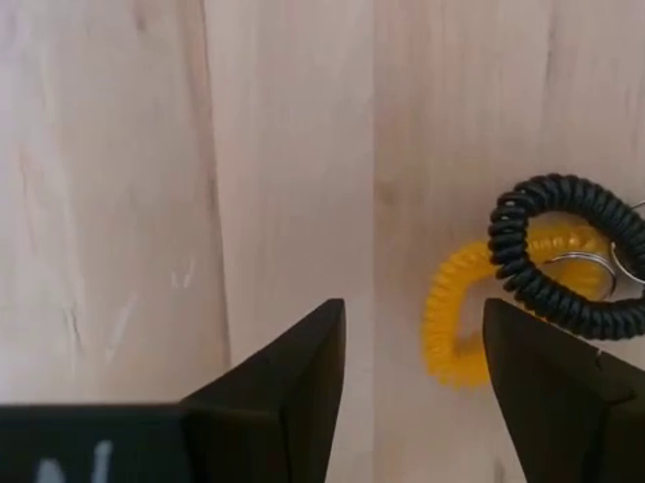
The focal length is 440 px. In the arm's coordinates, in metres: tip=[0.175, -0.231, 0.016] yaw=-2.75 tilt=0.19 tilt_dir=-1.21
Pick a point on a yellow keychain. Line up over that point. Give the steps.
Yellow keychain: pixel (563, 239)
Where the gripper would land: (409, 292)
Gap right in the picture ~ 0.042 m
Gap up in the picture ~ 0.018 m
Picture right, in the arm's axes = (cos(yaw), sin(yaw)) = (cos(-2.75), sin(-2.75)) = (-0.924, -0.382)
Picture up, in the arm's axes = (-sin(yaw), cos(yaw)) = (0.382, -0.924)
Move = gap right * picture right + gap up * picture up = 0.042 * (-0.924, -0.382) + 0.018 * (0.382, -0.924) = (-0.032, -0.033) m
Target = tip + move = (0.175, -0.231) + (-0.032, -0.033) = (0.143, -0.264) m
Distance to move = sqrt((-0.032)**2 + (-0.033)**2) = 0.046 m
Already lined up (within 0.02 m)? 0.046 >= 0.02, so no
